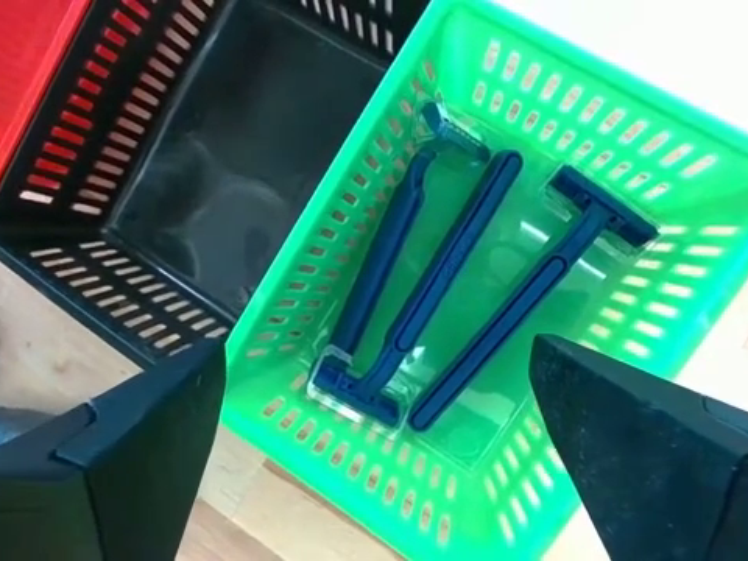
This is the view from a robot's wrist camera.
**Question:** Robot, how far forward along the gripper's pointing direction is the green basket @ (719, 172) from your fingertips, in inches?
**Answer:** 2.0 in

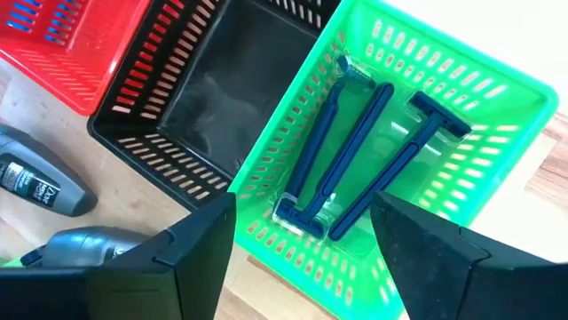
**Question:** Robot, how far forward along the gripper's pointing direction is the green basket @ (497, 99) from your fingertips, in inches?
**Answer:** 2.4 in

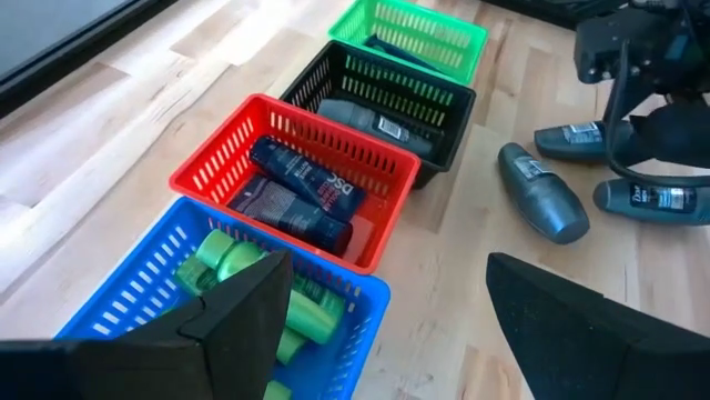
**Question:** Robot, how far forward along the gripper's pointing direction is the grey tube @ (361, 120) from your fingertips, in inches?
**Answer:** 10.4 in

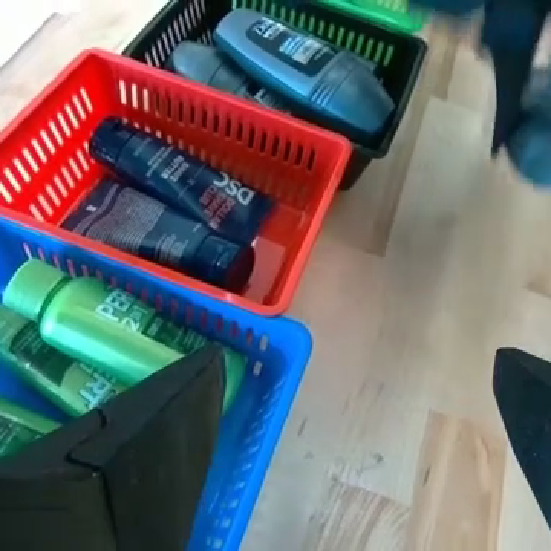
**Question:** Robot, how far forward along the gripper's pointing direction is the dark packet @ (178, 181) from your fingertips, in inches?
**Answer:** 7.6 in

